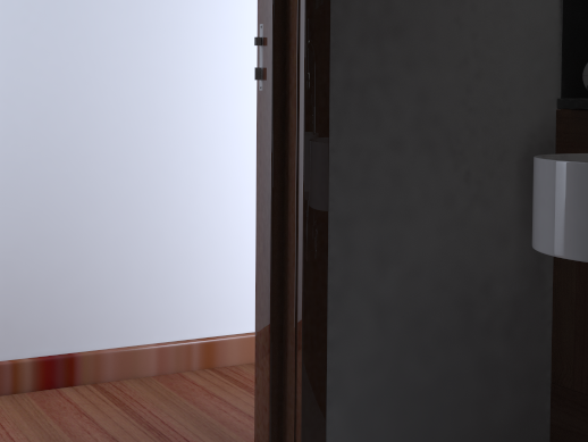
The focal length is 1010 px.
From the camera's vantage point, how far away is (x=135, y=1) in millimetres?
3421

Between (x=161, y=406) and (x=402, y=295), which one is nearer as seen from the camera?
(x=402, y=295)

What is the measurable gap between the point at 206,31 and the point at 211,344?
112cm

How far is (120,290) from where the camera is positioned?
3512 millimetres

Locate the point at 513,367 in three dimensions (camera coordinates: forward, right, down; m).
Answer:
(2.31, 0.50, 0.33)

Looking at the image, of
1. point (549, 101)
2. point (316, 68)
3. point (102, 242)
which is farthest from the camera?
point (102, 242)

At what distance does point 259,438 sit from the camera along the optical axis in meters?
2.15

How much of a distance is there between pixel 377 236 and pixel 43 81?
1644mm

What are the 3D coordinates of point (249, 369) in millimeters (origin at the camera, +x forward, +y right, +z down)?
(3671, -161, 532)

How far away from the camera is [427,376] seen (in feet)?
7.19

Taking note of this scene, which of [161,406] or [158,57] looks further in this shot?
[158,57]

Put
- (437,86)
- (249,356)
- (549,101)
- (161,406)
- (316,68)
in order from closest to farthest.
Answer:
(316,68) → (437,86) → (549,101) → (161,406) → (249,356)

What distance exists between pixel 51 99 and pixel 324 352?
1669 millimetres

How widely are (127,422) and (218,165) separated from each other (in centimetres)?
100

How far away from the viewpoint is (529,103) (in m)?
2.25

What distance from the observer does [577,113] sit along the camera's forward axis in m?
2.24

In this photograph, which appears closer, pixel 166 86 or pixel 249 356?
pixel 166 86

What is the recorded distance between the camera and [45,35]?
329cm

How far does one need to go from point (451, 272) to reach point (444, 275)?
0.02 meters

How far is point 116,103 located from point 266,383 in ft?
5.27

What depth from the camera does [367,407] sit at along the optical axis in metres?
2.12

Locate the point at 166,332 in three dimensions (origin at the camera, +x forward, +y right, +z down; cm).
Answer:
(361, -45, 39)

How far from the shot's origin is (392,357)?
214 centimetres
